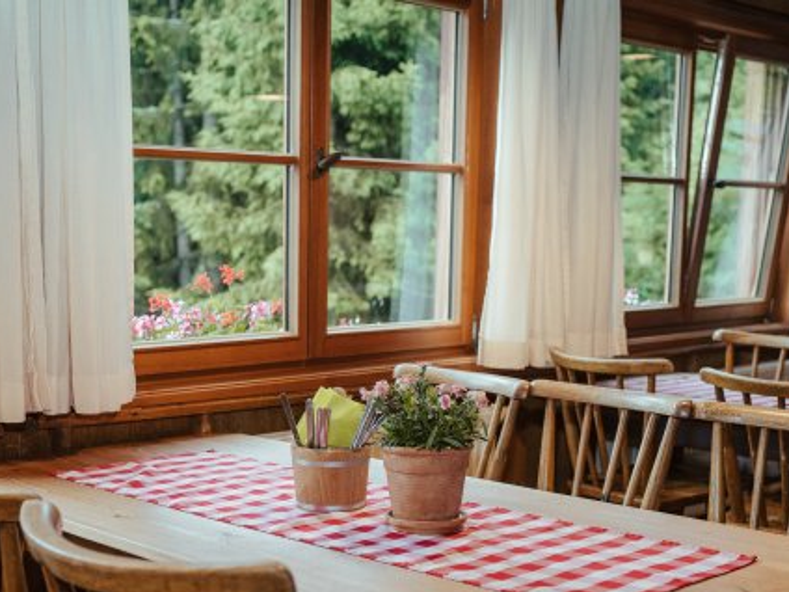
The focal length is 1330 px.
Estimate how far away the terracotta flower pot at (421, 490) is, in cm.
220.5
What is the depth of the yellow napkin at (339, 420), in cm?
234.6
